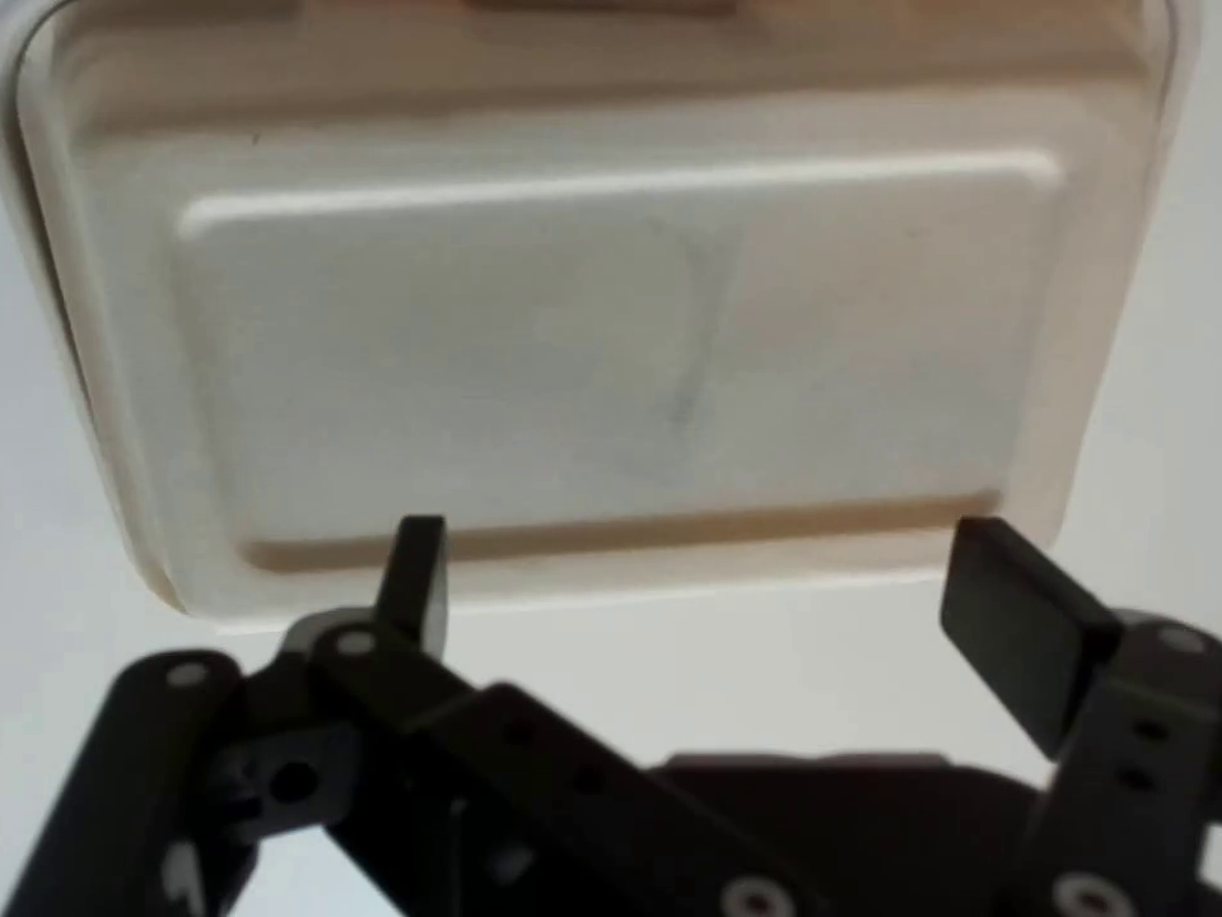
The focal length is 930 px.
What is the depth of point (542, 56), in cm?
17.7
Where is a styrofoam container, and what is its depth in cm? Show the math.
Location: (639, 284)
Endpoints: (51, 311), (1119, 311)
Span in pixels = 1119 - 51 = 1068 px
True span ~ 22.1 cm
Depth = focal length * true span / span in pixels = 930 * 22.1 / 1068 = 19.2 cm
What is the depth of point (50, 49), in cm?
17.8
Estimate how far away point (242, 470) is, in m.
0.199
